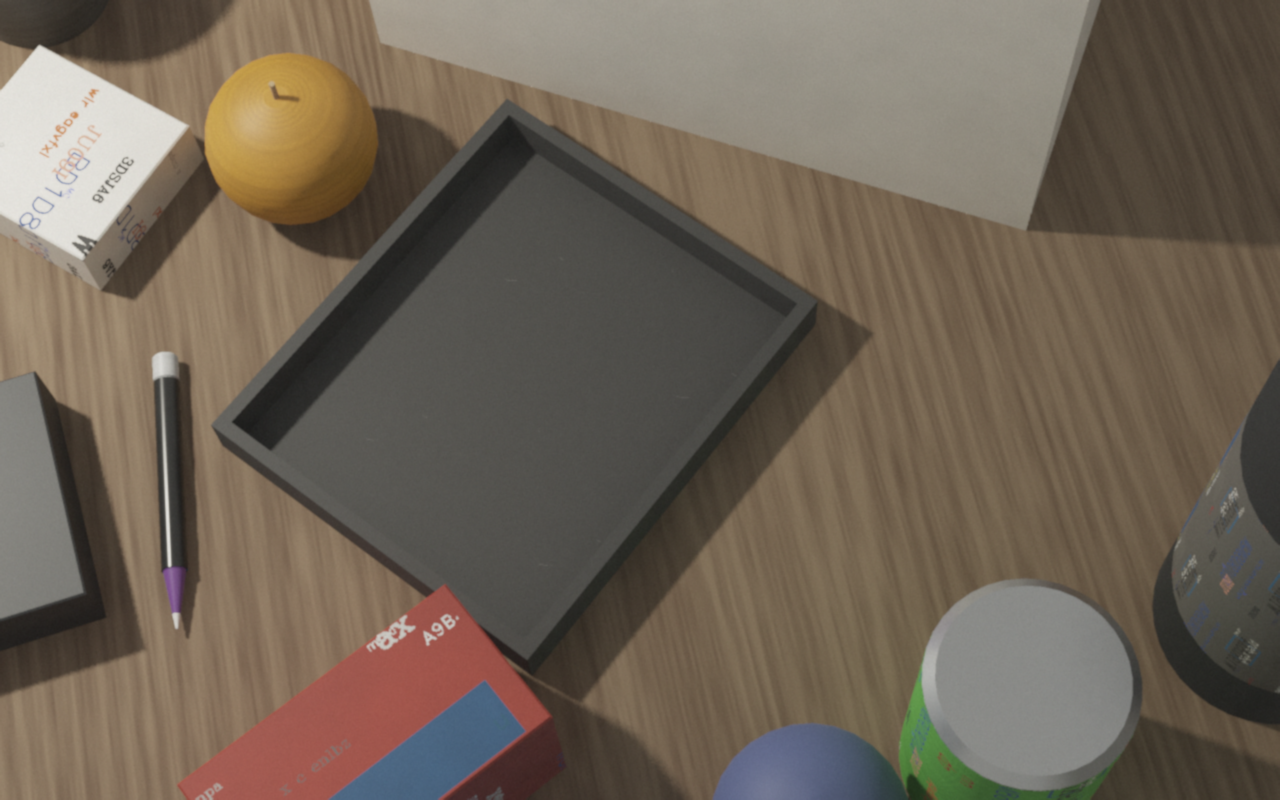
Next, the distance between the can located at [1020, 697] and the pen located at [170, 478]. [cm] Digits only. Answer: 35.9
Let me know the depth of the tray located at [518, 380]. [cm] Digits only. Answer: 87.7
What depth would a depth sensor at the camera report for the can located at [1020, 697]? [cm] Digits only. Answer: 70.5
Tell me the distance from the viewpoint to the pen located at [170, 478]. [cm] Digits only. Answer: 85.7
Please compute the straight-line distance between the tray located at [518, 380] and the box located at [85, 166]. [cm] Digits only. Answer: 20.7
